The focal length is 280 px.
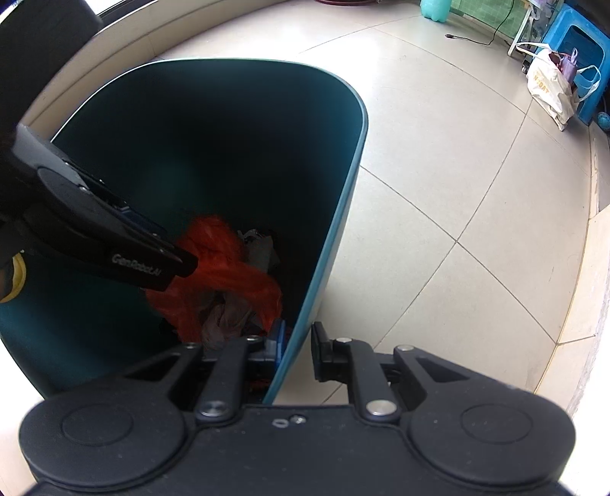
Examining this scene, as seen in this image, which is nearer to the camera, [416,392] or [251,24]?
[416,392]

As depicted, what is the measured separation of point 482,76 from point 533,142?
272mm

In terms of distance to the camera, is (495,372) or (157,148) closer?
(157,148)

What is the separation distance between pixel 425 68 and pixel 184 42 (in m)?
0.75

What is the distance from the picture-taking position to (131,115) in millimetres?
179

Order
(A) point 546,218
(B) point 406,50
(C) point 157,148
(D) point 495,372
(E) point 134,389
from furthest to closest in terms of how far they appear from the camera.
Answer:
(B) point 406,50
(A) point 546,218
(D) point 495,372
(C) point 157,148
(E) point 134,389

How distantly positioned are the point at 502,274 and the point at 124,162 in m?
0.50

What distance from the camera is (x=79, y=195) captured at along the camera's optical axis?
8.1 centimetres

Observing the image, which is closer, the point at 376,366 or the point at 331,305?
the point at 376,366

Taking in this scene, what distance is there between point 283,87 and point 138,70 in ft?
0.37

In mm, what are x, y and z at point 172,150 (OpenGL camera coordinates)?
(-121, 97, -222)

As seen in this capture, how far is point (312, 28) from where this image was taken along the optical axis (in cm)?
65.3

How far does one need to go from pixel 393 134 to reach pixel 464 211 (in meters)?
0.19

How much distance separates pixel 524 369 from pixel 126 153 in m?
0.55

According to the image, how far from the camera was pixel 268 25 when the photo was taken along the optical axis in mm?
669

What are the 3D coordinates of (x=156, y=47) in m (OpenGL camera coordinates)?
(-0.479, 0.676, -0.616)

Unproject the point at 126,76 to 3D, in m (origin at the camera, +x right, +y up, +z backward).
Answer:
(-0.130, 0.131, -0.141)

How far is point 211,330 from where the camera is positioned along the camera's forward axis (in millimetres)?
273

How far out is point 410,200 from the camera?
0.41 metres

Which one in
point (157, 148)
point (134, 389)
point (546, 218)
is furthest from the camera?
point (546, 218)

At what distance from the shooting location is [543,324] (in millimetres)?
322

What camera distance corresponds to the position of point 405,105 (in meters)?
0.50

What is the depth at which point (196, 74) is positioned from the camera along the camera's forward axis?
15.1 centimetres
